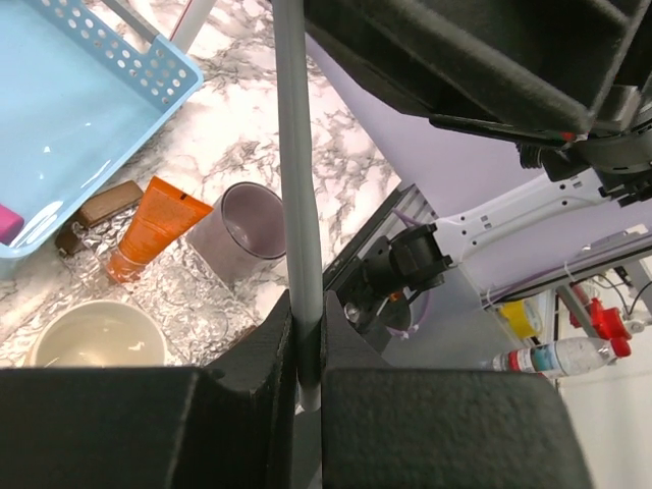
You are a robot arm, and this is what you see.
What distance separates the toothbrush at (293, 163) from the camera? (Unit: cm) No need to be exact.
9 cm

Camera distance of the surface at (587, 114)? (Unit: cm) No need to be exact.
9 cm

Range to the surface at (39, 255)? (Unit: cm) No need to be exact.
35 cm

